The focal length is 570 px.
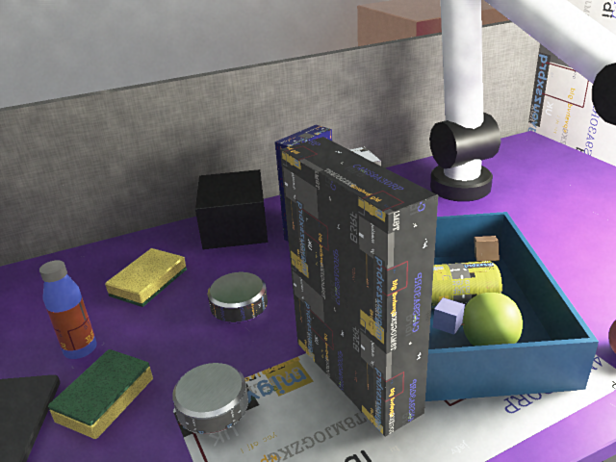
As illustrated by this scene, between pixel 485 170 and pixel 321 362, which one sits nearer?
pixel 321 362

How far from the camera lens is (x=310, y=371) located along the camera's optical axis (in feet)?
2.38

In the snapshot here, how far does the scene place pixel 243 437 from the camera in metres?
0.64

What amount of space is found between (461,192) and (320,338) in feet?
1.66

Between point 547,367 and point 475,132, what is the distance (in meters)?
0.51

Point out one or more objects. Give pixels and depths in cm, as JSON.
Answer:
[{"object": "block", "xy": [486, 248], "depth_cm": 80.5}, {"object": "box", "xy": [231, 210], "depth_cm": 95.9}, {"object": "can", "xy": [238, 297], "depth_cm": 80.9}]

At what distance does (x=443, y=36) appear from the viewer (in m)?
1.00

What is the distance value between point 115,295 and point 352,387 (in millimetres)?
417

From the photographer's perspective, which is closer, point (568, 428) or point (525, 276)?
point (568, 428)

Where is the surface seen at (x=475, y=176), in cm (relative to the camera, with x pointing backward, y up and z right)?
(-108.8, 10.4, 32.0)

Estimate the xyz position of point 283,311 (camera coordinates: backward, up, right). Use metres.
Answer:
(-0.833, -0.117, -0.036)

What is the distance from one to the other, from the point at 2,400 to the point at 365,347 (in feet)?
1.48

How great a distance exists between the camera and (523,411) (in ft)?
2.13

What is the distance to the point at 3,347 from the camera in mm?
800

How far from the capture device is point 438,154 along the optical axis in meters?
1.08

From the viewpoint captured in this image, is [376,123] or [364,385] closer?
[364,385]

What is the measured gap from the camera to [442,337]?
2.492 feet

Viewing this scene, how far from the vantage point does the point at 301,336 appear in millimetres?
747
